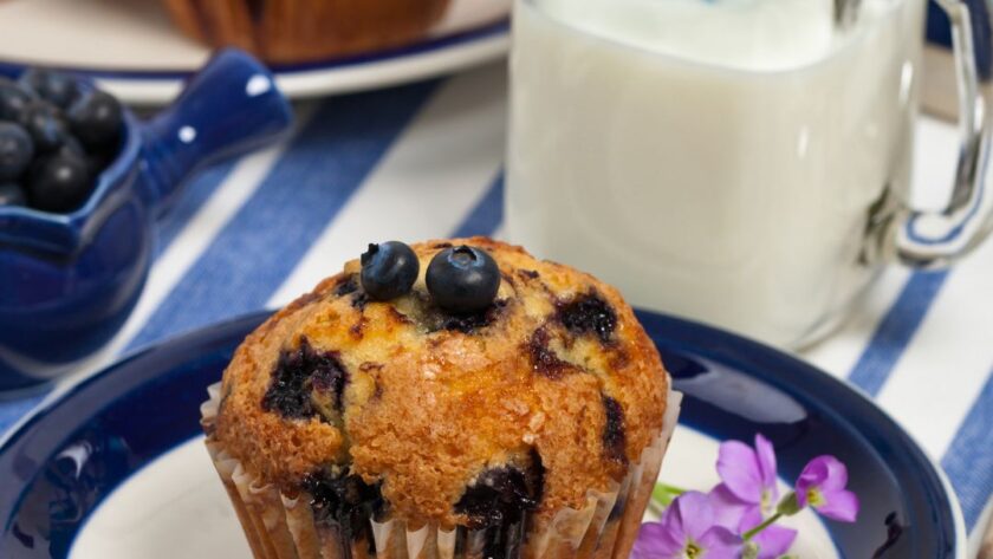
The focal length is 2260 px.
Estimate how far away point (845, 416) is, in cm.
41.6
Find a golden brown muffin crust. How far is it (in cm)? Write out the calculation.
Position in the image: (453, 387)
Edge pixels: (222, 401), (666, 376)
Size in the image = √((666 - 222)² + (401 - 376)²) = 445 px
Actual size ≈ 7.3 cm
Depth = focal length · actual size / size in the image = 2260 · 7.3 / 445 = 37.1 cm
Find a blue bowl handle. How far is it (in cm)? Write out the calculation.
Position in the image: (212, 121)
Edge pixels: (144, 175), (271, 75)
Size in the image = √((271 - 144)² + (175 - 75)²) = 162 px
Actual size ≈ 3.5 cm
Depth = focal length · actual size / size in the image = 2260 · 3.5 / 162 = 48.8 cm
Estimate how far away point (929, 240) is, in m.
0.481
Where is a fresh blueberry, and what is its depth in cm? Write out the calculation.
Position in the image: (463, 279)
Edge pixels: (427, 277), (499, 283)
Size in the image = √((499 - 427)² + (283 - 277)²) = 72 px
Actual size ≈ 1.2 cm
Depth = focal length · actual size / size in the image = 2260 · 1.2 / 72 = 37.7 cm
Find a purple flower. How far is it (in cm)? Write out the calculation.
Position in the image: (750, 473)
Edge pixels: (735, 441), (767, 514)
Size in the image = √((767 - 735)² + (514 - 441)²) = 80 px
Actual size ≈ 1.4 cm
Depth = focal length · actual size / size in the image = 2260 · 1.4 / 80 = 39.5 cm
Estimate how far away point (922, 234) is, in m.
0.480
